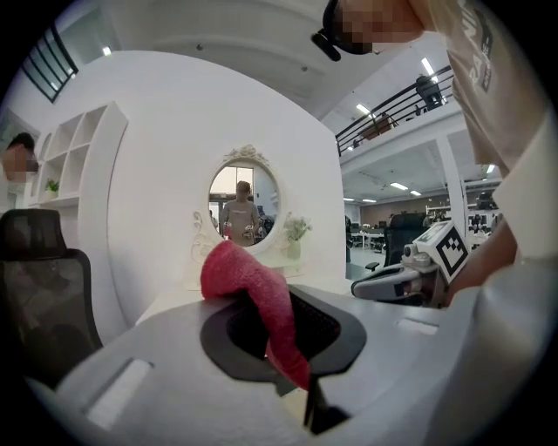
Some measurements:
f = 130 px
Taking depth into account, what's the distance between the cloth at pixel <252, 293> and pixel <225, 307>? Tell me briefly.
distance from the cloth at pixel <252, 293> to pixel <225, 307> is roughly 1.7 cm

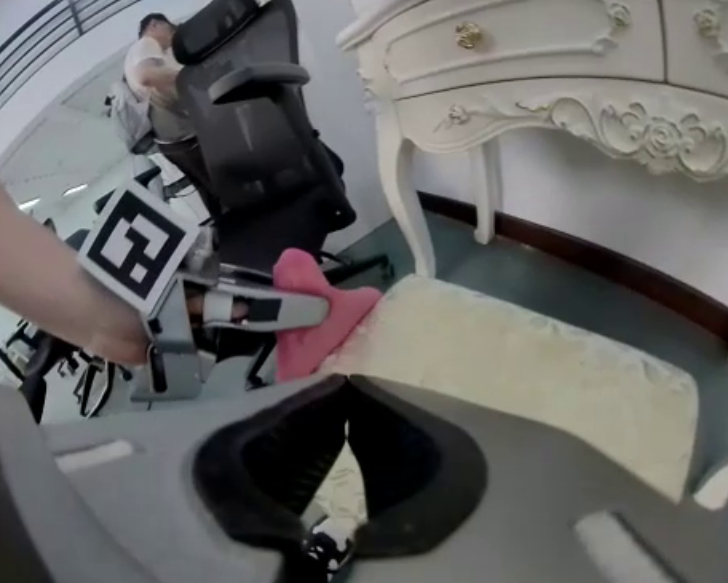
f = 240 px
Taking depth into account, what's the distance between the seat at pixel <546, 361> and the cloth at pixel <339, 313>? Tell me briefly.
distance from the seat at pixel <546, 361> to the cloth at pixel <339, 313> is roughly 18.6 cm

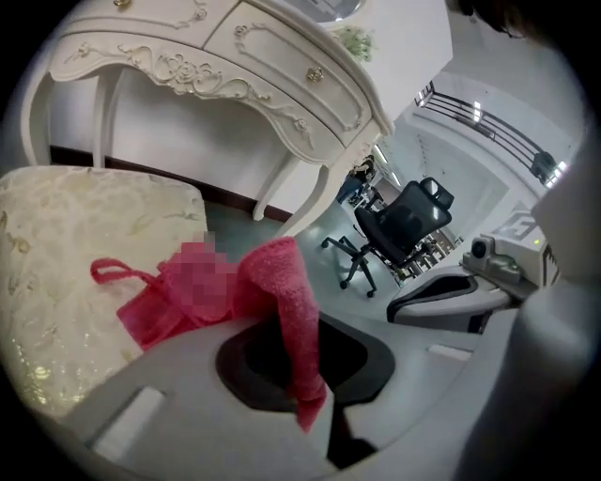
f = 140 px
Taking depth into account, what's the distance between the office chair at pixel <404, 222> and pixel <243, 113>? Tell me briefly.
distance from the office chair at pixel <404, 222> to pixel <243, 113> is roughly 144.3 cm

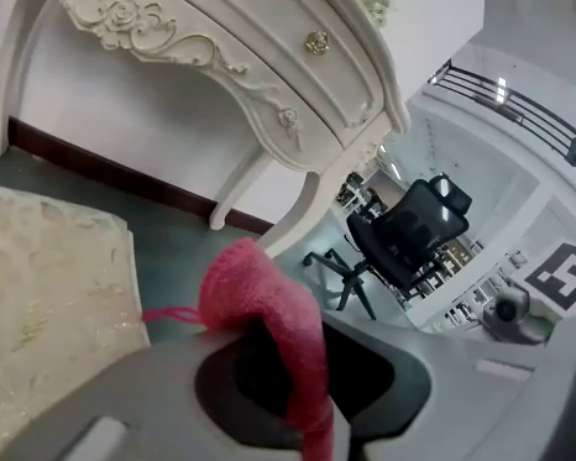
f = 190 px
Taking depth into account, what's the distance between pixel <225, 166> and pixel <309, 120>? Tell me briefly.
distance from pixel <225, 166> to pixel <309, 120> is roughly 57.2 cm

